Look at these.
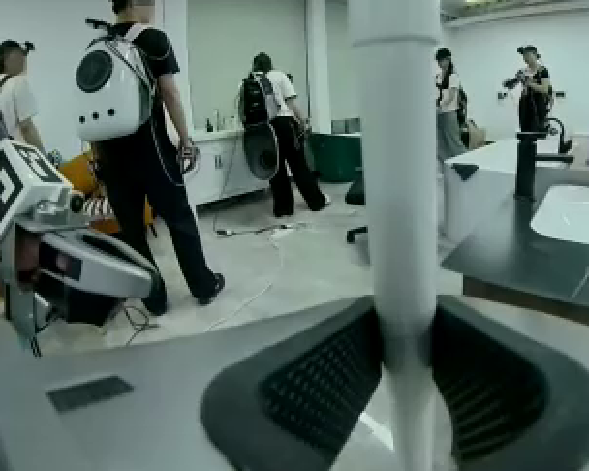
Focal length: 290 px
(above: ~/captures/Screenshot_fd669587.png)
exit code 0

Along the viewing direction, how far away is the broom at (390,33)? 0.05 metres
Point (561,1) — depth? 2.00 metres
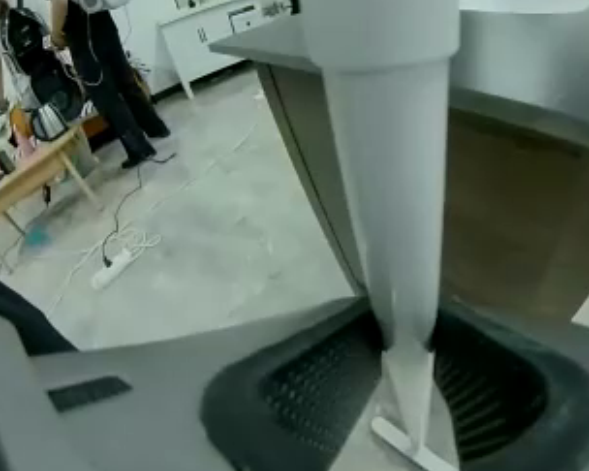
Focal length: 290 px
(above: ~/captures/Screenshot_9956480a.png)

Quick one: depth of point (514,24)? 0.13 metres
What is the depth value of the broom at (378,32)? 0.04 metres
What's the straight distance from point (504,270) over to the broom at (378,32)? 0.24 metres
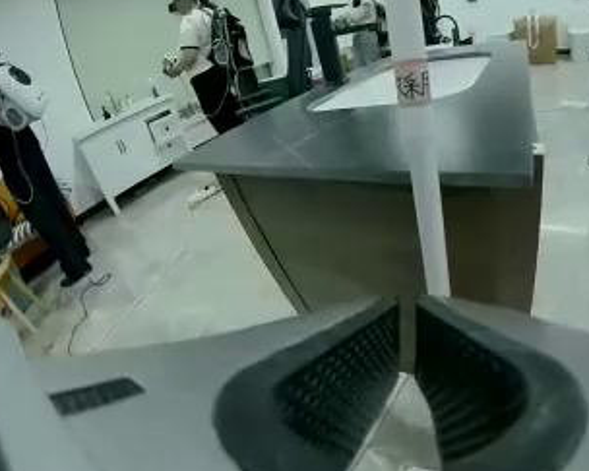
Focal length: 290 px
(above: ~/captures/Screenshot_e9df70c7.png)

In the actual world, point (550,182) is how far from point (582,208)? 0.24 metres
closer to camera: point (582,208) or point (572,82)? point (582,208)
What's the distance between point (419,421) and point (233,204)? 0.70 metres
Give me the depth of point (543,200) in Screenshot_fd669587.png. 0.57 metres
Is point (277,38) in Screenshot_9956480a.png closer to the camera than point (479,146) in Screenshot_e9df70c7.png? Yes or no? no
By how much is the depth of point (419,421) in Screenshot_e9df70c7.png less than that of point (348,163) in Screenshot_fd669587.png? 2.62 metres
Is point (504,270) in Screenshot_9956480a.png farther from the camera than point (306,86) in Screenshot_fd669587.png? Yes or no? no
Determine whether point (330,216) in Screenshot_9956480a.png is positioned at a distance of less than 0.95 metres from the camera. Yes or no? yes
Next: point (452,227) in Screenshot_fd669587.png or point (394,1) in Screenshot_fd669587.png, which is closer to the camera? point (394,1) in Screenshot_fd669587.png
